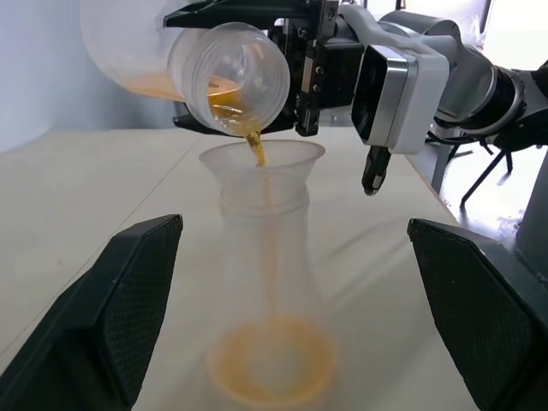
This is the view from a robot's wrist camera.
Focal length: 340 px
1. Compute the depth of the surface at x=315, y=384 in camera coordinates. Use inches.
7.9
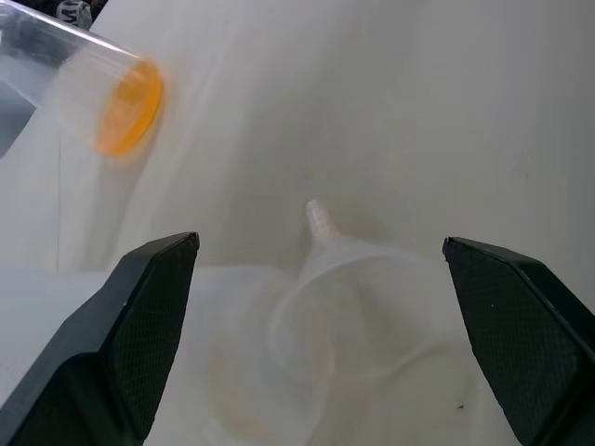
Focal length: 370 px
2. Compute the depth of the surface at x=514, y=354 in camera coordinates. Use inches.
2.8
